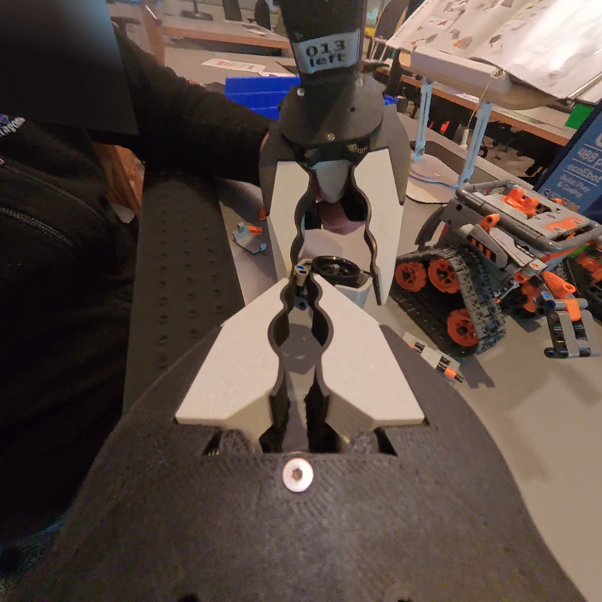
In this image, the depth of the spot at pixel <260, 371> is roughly 3.0 inches.
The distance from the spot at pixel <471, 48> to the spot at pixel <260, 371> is 22.6 inches.
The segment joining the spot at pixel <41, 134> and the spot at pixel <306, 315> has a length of 11.1 inches.
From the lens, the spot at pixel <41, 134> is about 8.5 inches away.
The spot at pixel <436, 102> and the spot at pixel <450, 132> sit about 12.2 inches from each other.
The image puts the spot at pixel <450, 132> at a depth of 88.6 inches.
